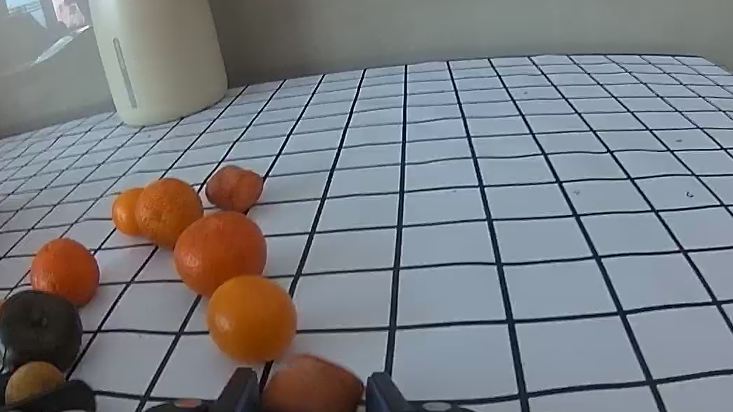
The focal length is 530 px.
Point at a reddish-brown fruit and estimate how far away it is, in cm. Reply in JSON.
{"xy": [233, 188], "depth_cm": 30.7}
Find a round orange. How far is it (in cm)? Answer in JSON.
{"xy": [252, 318], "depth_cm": 19.2}
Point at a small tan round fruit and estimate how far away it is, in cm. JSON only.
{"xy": [37, 378], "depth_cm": 18.4}
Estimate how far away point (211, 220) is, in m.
0.24
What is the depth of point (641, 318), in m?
0.18
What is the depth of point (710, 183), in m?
0.25
